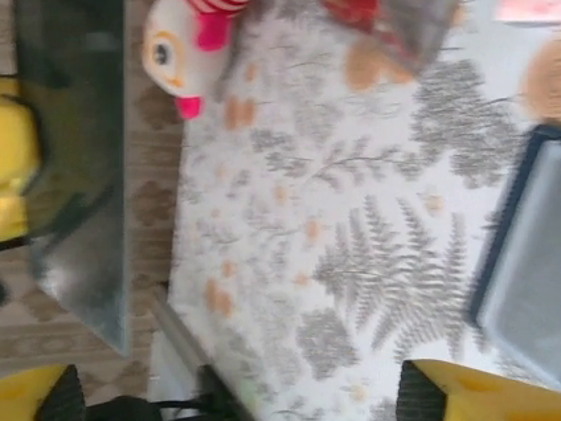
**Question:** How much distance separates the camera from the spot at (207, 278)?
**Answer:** 59.7 centimetres.

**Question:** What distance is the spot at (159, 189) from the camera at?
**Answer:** Its depth is about 74.0 centimetres.

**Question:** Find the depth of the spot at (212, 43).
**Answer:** Maybe 47.8 centimetres.

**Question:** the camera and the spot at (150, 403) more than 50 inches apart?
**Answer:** No.

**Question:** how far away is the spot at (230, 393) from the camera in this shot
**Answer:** About 53.2 centimetres.

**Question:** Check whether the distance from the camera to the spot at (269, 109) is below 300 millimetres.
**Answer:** No.

